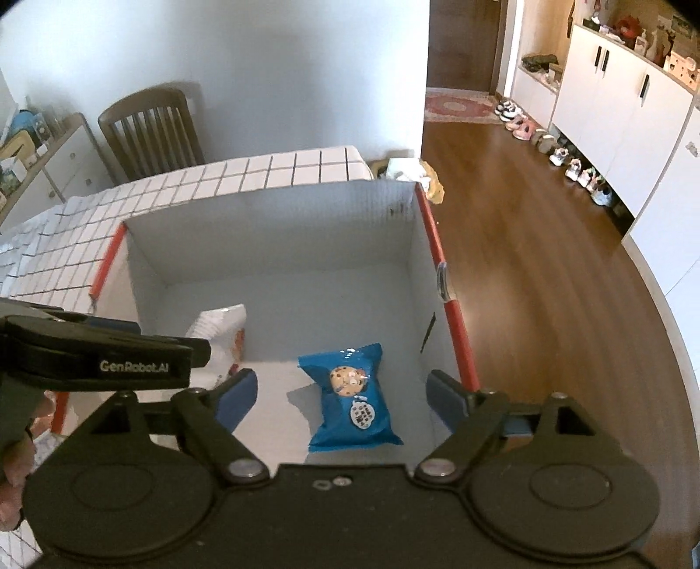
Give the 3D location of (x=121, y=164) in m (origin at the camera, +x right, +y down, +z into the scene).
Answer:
(-0.894, -0.538, 1.004)

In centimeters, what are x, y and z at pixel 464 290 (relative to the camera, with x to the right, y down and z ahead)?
(47.1, -3.1, 121.5)

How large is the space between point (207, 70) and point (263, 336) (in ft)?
3.330

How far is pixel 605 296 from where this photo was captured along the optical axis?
1.145m

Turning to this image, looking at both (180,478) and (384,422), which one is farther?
(384,422)

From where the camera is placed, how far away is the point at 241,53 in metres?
0.783

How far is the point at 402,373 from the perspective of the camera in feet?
0.899

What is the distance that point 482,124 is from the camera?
1981 mm

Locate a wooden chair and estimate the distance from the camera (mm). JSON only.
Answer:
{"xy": [151, 127], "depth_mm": 917}

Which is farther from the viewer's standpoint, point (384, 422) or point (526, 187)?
point (526, 187)

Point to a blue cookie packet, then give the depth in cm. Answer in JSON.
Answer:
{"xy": [352, 396], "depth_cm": 22.8}

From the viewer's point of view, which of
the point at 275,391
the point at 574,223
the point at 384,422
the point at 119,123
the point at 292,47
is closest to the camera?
the point at 384,422

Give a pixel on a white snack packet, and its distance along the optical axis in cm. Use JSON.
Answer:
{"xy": [221, 328], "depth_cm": 25.6}

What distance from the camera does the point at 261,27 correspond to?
0.718 meters

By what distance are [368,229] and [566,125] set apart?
7.214 feet

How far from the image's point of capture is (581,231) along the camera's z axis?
1.369 m

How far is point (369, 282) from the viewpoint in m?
0.325

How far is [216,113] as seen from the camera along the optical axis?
37.71 inches

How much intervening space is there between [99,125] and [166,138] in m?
0.309

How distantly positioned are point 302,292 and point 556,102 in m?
2.332
